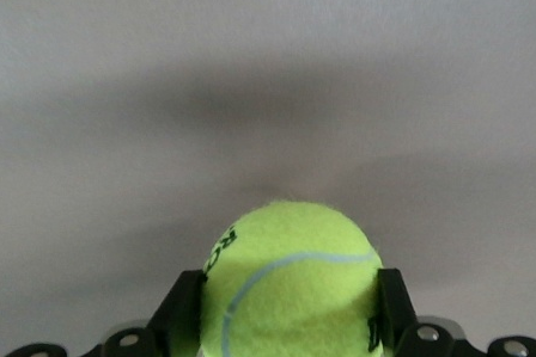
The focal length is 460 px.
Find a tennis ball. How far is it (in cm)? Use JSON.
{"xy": [291, 300], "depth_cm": 13.3}
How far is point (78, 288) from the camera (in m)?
0.220
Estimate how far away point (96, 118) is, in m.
0.204
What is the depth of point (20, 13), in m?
0.195
